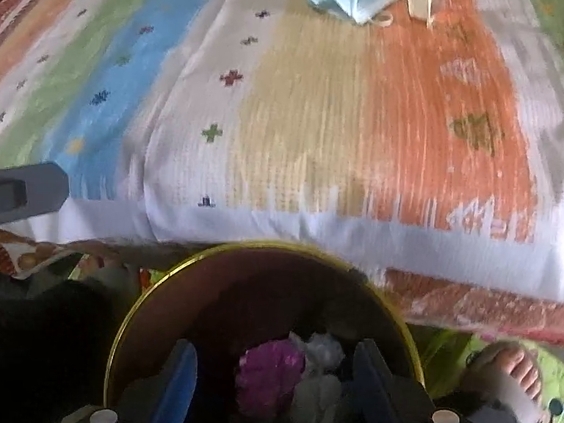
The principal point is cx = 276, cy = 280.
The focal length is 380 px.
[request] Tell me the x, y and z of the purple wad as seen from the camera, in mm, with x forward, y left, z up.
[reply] (452, 13, -146)
